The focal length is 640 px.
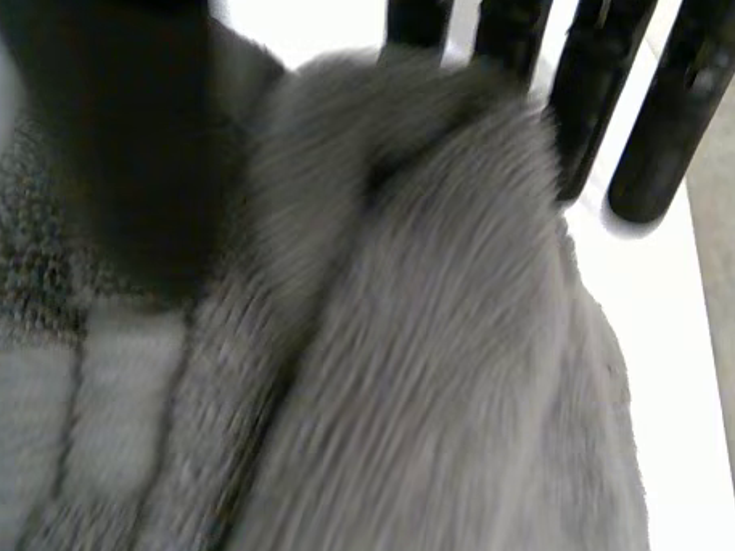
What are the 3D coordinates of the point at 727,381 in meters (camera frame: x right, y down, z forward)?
(0.373, 0.110, 0.627)

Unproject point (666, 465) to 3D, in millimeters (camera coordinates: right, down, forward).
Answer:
(238, 151, 487)

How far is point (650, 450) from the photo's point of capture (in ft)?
1.552

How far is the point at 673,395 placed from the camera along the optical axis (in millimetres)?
533

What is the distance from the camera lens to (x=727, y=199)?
0.701 metres

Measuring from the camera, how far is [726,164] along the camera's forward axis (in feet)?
2.358

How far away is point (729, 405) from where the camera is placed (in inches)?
24.31

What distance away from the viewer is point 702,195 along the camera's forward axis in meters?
0.724

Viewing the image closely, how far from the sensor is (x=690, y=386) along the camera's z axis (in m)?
0.570

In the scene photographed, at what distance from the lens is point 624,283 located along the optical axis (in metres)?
0.519

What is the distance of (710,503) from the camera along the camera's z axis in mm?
532
